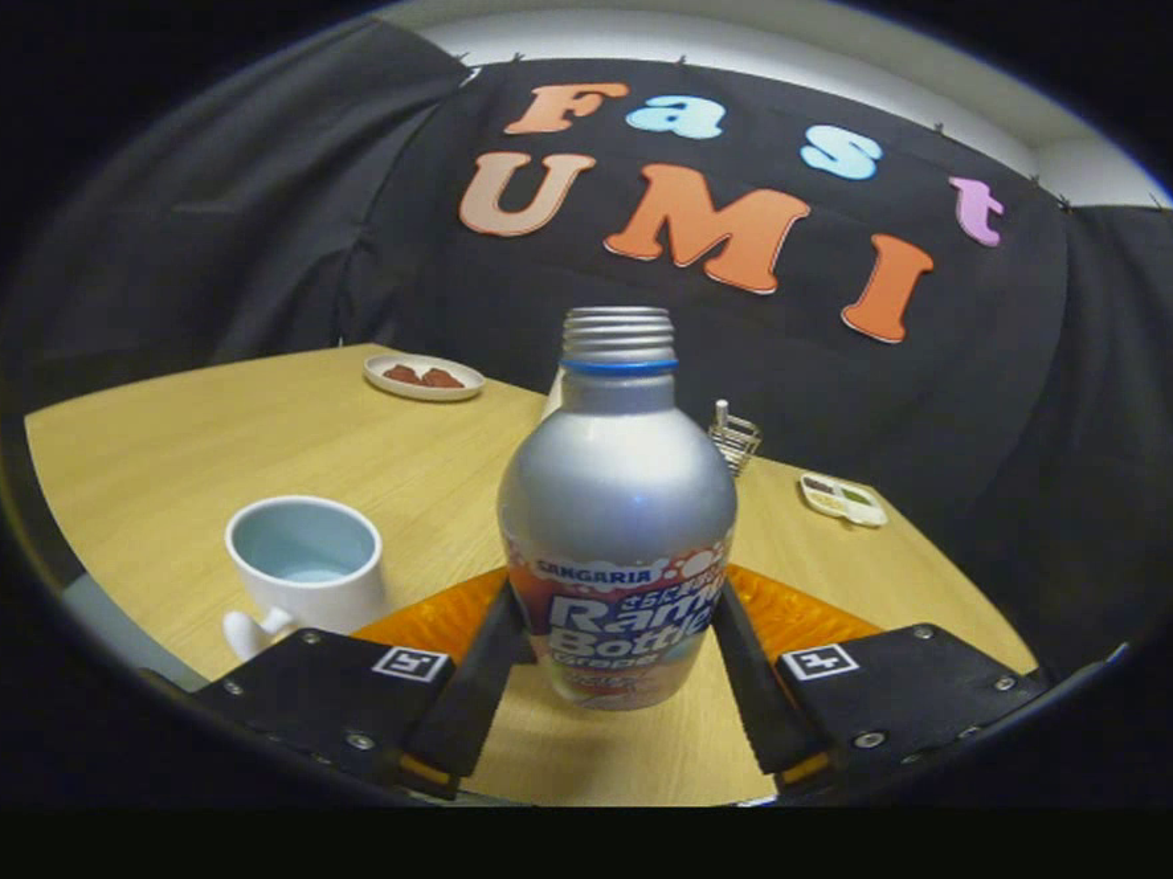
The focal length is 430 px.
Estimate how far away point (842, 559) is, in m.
0.47
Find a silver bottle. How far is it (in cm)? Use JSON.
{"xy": [617, 495], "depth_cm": 9.4}
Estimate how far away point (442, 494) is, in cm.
39.9
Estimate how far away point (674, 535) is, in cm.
9.5
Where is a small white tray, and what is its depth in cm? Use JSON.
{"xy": [841, 499], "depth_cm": 66.1}
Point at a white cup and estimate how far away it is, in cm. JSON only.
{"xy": [302, 564], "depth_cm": 17.0}
